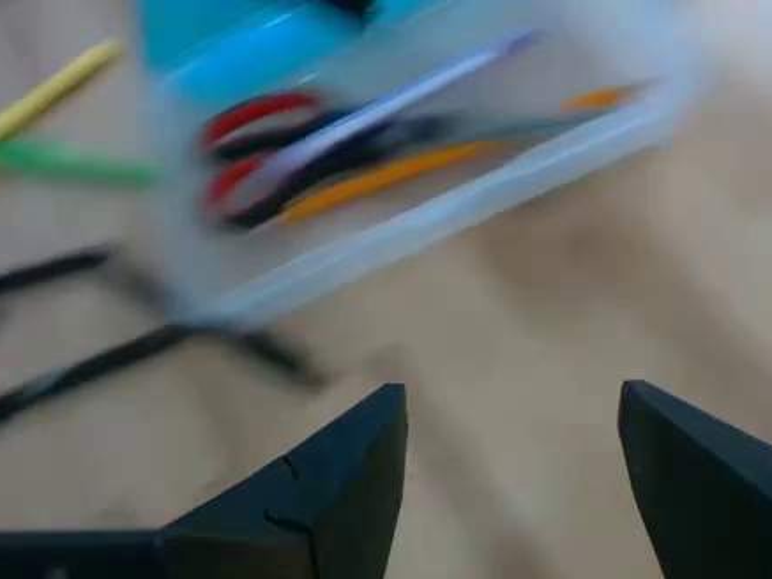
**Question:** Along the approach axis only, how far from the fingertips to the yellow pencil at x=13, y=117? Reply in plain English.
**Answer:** Ignoring sideways offset, the yellow pencil at x=13, y=117 is ahead of the fingertips along the tool axis by 26.1 cm.

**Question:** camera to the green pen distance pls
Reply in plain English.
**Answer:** The depth at the green pen is 32.6 cm.

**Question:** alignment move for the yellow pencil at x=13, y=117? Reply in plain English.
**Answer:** The in-plane displacement between the gripper axis and the yellow pencil at x=13, y=117 amounts to 28.3 cm left and 4.8 cm up.

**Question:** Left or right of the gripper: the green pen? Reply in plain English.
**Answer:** Relative to the gripper, the green pen is on the left.

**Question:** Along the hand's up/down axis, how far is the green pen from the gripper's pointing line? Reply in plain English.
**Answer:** In the gripper's frame, the green pen sits relative to its pointing line, up or down, at 2.7 cm up.

